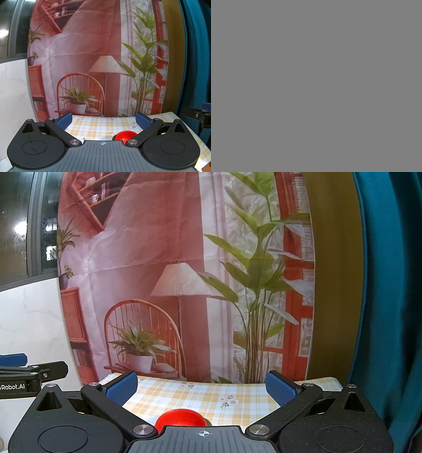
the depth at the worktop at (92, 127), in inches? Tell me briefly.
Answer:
I'd say 22.1 inches.
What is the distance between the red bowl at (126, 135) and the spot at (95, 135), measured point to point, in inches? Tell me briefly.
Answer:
Roughly 7.0 inches.
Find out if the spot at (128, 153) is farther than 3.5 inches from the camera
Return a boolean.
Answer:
false
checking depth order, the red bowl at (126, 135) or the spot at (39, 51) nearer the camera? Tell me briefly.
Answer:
That would be the red bowl at (126, 135).
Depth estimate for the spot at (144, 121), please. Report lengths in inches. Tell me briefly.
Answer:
Roughly 4.2 inches.
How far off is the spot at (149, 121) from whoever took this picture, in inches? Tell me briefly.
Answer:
3.8 inches or so.
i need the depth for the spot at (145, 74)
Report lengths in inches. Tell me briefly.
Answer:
Somewhere near 25.0 inches.
